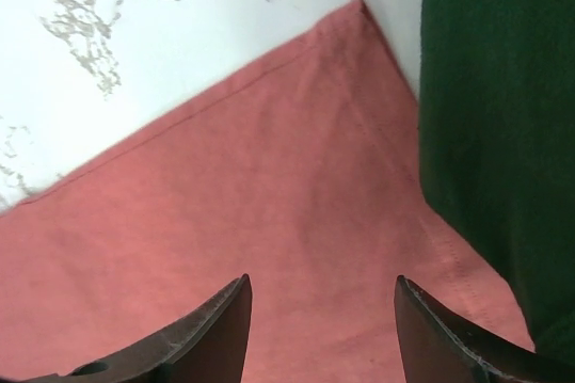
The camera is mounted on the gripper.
Operator: Is the pink cloth at pixel (277, 177) found on the right side of the jaws from the camera's view?
Robot: No
Operator: If the hand keeps moving straight where it points, how far until the fingertips are level with the pink cloth at pixel (277, 177)?
Robot: 5.9 centimetres
